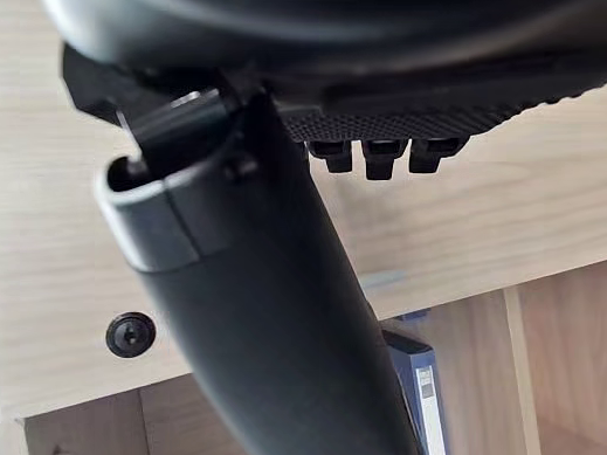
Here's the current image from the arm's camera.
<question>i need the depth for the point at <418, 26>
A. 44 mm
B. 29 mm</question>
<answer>A</answer>
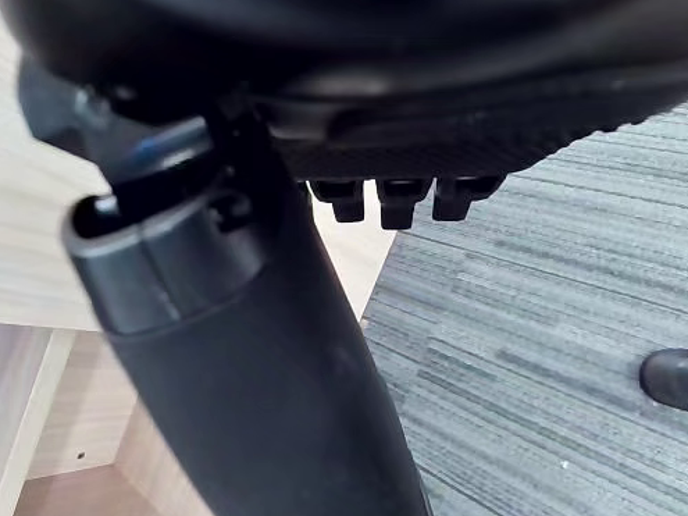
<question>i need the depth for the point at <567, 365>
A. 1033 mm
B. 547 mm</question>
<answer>B</answer>
